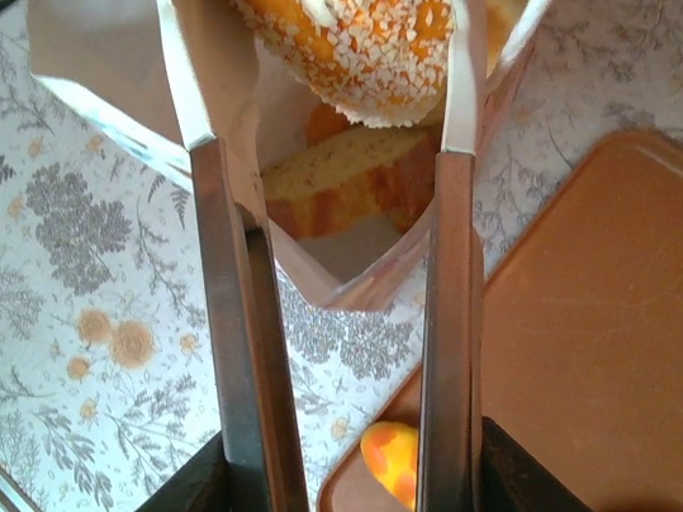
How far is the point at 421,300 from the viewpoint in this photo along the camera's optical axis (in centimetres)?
38.1

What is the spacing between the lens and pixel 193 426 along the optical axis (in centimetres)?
39.7

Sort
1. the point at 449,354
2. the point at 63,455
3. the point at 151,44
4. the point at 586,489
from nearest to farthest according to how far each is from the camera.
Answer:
the point at 449,354 < the point at 151,44 < the point at 586,489 < the point at 63,455

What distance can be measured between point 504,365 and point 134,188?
1.128 feet

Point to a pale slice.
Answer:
[344,179]

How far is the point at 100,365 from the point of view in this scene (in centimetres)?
42.0

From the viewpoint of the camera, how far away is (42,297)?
0.441m

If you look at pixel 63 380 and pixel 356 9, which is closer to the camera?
pixel 356 9

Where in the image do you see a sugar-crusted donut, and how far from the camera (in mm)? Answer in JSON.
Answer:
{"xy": [341, 27], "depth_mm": 110}

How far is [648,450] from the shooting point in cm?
33.1

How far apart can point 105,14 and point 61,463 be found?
1.299ft

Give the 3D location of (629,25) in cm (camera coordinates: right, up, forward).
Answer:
(22.2, 17.7, 38.4)

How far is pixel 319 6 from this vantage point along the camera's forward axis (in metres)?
0.108

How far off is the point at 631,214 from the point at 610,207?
0.052ft

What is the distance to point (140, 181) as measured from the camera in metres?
0.440

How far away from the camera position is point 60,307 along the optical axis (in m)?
0.436

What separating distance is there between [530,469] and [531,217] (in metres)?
0.331

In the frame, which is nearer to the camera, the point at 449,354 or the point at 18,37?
the point at 449,354

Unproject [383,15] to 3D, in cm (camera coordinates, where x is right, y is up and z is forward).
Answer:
(0.9, 5.1, 10.7)
